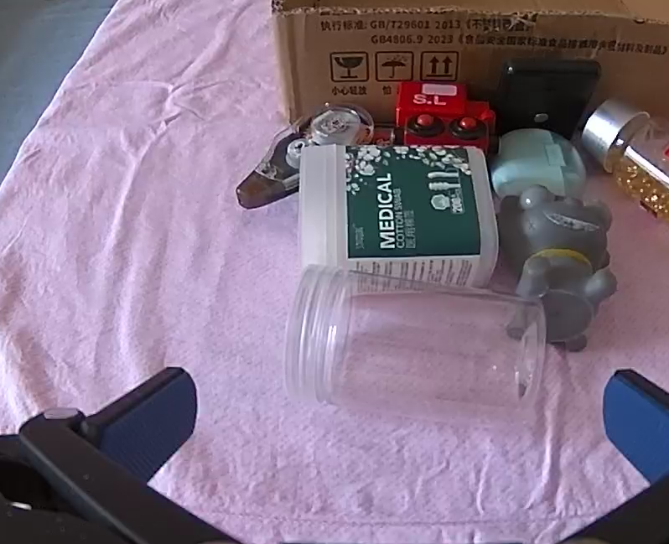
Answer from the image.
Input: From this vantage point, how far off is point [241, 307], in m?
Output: 0.282
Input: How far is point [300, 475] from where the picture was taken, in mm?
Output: 229
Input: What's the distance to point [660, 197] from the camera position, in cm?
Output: 28.4
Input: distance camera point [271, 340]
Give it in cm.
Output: 27.0
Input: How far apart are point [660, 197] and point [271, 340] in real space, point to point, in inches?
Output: 8.0
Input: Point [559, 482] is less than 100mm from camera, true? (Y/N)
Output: N
